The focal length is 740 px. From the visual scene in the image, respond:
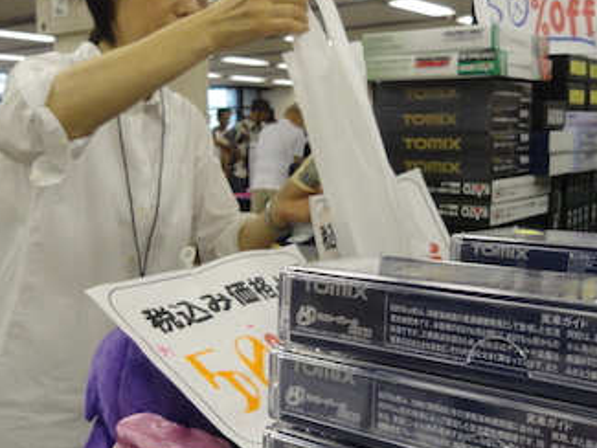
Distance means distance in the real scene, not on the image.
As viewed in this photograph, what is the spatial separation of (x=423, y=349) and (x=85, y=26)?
259 inches

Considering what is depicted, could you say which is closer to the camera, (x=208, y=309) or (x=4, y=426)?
(x=208, y=309)

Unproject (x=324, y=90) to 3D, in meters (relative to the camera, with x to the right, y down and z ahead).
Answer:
(0.03, -0.14, 0.77)

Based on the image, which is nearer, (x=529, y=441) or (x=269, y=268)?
(x=529, y=441)

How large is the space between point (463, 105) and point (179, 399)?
1.02 m

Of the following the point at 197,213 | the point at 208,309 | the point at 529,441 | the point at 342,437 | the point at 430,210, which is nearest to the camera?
the point at 529,441

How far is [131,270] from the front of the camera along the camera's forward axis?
1181mm

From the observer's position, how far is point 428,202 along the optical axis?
1039 millimetres

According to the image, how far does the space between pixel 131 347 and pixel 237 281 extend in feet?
0.45

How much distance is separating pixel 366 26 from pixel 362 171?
8565 millimetres

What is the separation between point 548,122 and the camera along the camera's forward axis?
1.68 metres

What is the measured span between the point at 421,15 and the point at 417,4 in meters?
0.65

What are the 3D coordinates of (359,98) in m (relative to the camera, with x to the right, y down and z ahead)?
(0.06, -0.13, 0.76)

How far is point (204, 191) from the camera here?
4.32 ft

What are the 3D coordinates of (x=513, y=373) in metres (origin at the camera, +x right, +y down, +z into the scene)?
(0.11, 0.07, 0.36)

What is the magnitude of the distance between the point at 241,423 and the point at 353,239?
0.22m

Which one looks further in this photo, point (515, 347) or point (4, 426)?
point (4, 426)

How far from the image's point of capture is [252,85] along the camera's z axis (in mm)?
18203

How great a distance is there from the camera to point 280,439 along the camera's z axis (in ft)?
1.52

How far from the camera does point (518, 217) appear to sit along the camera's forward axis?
162cm

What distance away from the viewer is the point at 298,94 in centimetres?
77

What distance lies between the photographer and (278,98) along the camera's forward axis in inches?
749

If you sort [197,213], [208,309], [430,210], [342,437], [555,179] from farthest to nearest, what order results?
[555,179], [197,213], [430,210], [208,309], [342,437]
